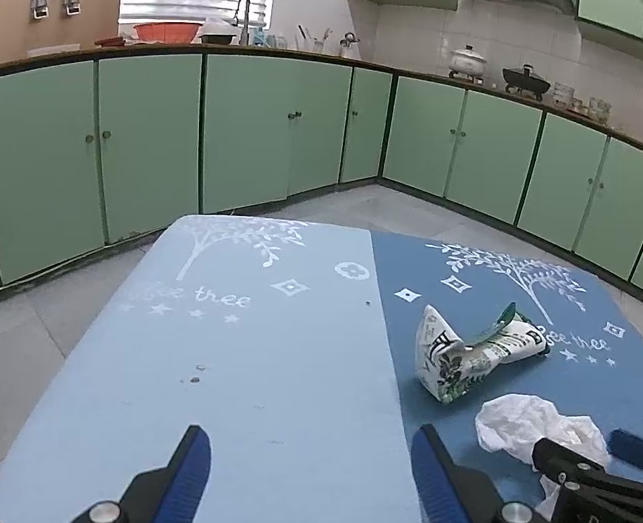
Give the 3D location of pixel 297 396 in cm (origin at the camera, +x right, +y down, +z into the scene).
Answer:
(-1.4, 8.1, 23.9)

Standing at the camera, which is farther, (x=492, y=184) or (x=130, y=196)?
(x=492, y=184)

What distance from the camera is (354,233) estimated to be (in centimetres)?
46.6

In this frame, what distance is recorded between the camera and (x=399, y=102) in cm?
245.7

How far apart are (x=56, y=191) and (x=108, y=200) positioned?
0.21m

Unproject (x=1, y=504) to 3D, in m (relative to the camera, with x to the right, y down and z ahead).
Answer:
(-0.166, 0.114, 0.134)

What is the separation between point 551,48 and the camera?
214.0 centimetres

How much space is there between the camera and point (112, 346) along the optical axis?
0.844ft

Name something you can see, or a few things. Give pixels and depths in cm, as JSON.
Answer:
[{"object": "tabletop", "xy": [242, 418], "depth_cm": 21.8}, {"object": "crushed green-and-white carton", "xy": [470, 350], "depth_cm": 23.9}, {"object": "crumpled white tissue", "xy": [524, 421], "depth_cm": 20.1}]

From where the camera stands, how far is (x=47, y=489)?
15.1cm

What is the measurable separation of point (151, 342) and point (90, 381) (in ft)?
0.18

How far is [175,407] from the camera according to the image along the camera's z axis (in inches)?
8.58

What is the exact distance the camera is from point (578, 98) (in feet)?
6.13

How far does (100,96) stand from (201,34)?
1.723 feet

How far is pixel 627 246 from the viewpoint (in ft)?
5.74

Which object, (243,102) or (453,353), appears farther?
(243,102)

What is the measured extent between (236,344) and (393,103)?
2.50 m

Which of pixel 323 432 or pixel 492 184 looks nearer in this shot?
pixel 323 432
